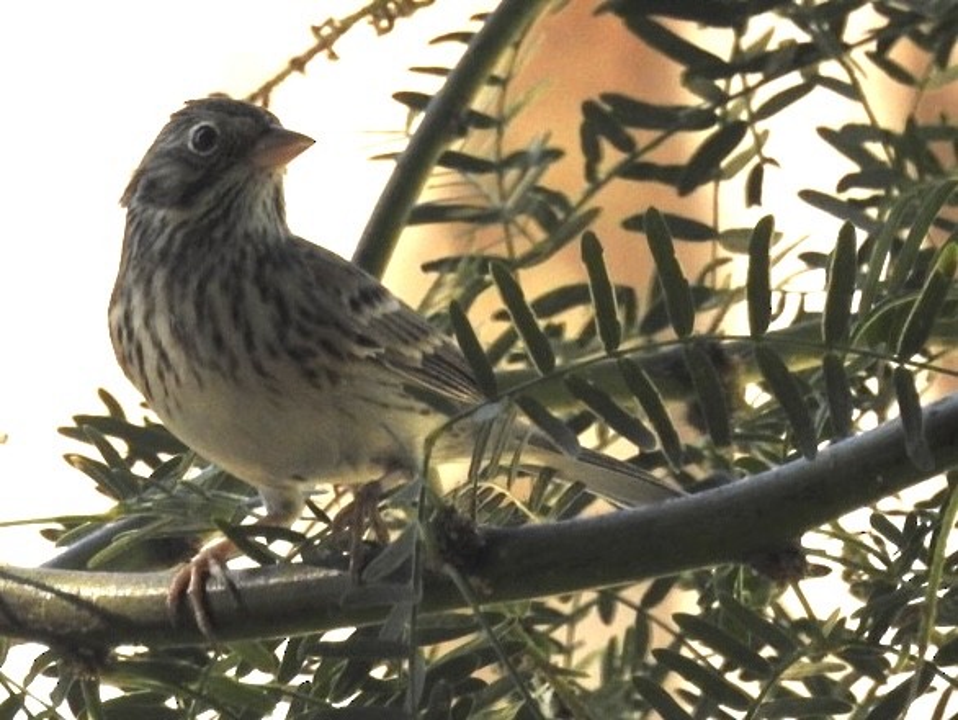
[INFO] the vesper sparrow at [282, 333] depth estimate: 690mm
